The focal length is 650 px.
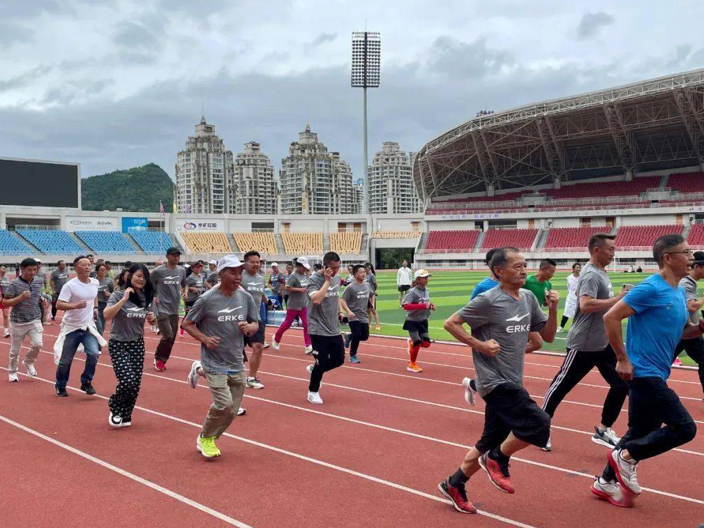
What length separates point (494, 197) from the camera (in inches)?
2838

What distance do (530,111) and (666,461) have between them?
51560mm

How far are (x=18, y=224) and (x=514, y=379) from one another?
6106cm

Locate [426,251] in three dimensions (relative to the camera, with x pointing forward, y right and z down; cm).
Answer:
(6853, 789, -133)

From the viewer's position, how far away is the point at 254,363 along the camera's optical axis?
993 cm

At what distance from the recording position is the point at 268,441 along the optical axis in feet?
22.6

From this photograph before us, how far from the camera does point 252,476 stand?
18.8 feet

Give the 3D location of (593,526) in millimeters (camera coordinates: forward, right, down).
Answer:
(4632, 1725, 1875)

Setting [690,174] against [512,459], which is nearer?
[512,459]

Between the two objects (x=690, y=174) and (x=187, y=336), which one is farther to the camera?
(x=690, y=174)

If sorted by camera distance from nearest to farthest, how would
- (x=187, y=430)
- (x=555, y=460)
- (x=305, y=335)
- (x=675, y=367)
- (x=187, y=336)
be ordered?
1. (x=555, y=460)
2. (x=187, y=430)
3. (x=675, y=367)
4. (x=305, y=335)
5. (x=187, y=336)

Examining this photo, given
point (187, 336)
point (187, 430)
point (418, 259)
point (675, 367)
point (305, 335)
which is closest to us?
point (187, 430)

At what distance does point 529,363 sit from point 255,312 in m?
7.10

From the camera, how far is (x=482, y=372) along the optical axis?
15.9ft

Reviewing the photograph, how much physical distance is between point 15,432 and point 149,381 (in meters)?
3.08

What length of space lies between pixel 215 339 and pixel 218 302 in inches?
14.2

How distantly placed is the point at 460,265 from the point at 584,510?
61151 mm

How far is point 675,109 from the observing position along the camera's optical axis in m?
52.8

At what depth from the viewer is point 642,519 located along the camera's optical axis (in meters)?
4.75

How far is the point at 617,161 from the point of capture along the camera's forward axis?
216 ft

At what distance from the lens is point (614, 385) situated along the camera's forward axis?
6.42 metres

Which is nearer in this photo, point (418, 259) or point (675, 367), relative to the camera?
point (675, 367)

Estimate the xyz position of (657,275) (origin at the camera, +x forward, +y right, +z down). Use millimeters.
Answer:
(4809, 2265, 88)
